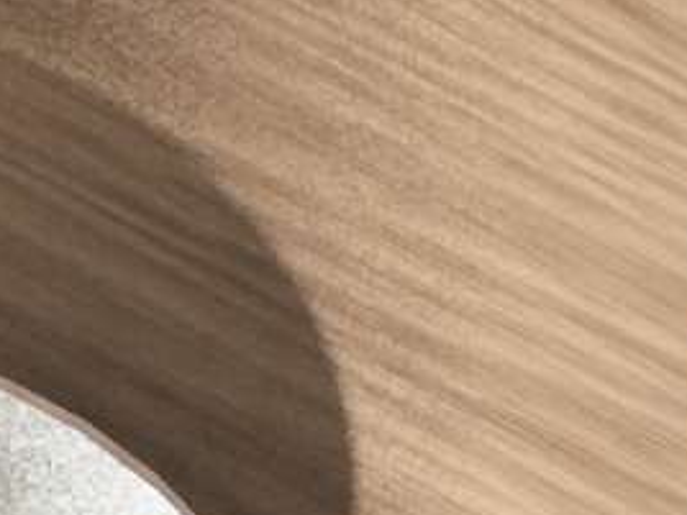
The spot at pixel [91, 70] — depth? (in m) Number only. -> 0.122
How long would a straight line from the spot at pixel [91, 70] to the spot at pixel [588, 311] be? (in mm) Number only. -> 48
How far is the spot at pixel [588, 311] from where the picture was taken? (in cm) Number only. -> 12.4
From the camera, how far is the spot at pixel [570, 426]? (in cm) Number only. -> 12.7
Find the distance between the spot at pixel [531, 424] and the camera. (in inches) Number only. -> 5.0
